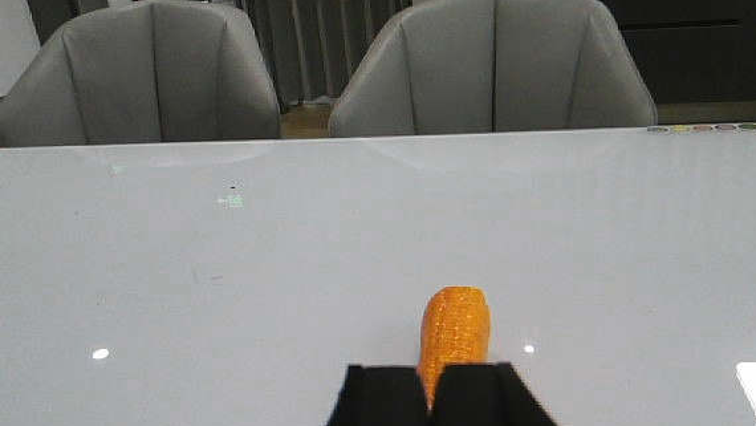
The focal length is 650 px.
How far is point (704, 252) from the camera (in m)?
0.546
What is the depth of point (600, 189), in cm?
68.4
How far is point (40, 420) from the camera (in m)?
0.401
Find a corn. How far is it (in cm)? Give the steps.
Position in the image: (455, 324)
Edge pixels: (421, 345), (487, 350)
Size in pixels = √((487 − 421)² + (350 − 345)²) = 66 px
Real size ≈ 3.9 cm
Depth = focal length × real size ÷ size in pixels = 650 × 3.9 ÷ 66 = 38.4 cm
